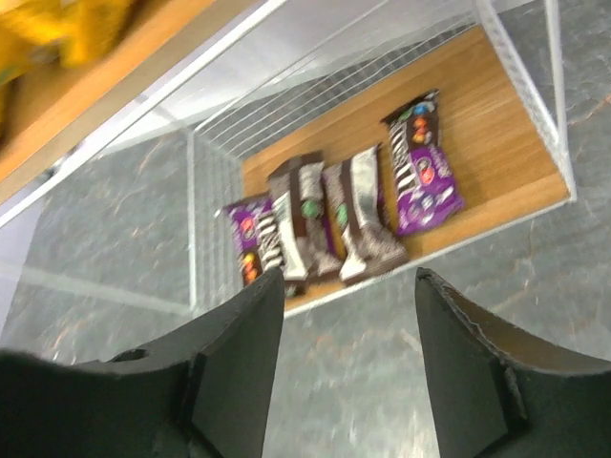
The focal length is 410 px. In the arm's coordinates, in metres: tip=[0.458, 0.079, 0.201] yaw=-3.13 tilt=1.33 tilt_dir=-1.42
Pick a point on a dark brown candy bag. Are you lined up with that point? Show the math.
Dark brown candy bag: at (376, 252)
Spot straight below the gripper: (473, 342)
Gap right in the image: about -0.059 m
Gap up in the image: about 0.069 m
Image right, in the arm's axes = (cos(yaw), sin(yaw)) = (cos(-3.13), sin(-3.13)) = (-1.000, -0.012)
Image up, in the arm's axes = (-sin(yaw), cos(yaw)) = (0.012, -1.000)
Move = gap right * image right + gap up * image up = -0.059 * (-1.000, -0.012) + 0.069 * (0.012, -1.000) = (0.060, -0.068) m
Goal = tip + move = (0.458, 0.079) + (0.060, -0.068) = (0.518, 0.011) m
Length of the move = sqrt(0.060^2 + (-0.068)^2) = 0.091 m
Lined up (within 0.02 m)? 0.091 >= 0.02, so no
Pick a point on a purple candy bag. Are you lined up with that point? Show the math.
Purple candy bag: at (430, 199)
Spot straight below the gripper: (473, 342)
Gap right in the image: about -0.012 m
Gap up in the image: about 0.101 m
Image right, in the arm's axes = (cos(yaw), sin(yaw)) = (cos(-3.13), sin(-3.13)) = (-1.000, -0.012)
Image up, in the arm's axes = (-sin(yaw), cos(yaw)) = (0.012, -1.000)
Move = gap right * image right + gap up * image up = -0.012 * (-1.000, -0.012) + 0.101 * (0.012, -1.000) = (0.013, -0.101) m
Goal = tip + move = (0.458, 0.079) + (0.013, -0.101) = (0.471, -0.022) m
Length of the move = sqrt(0.013^2 + (-0.101)^2) = 0.102 m
Lined up (within 0.02 m)? 0.102 >= 0.02, so no
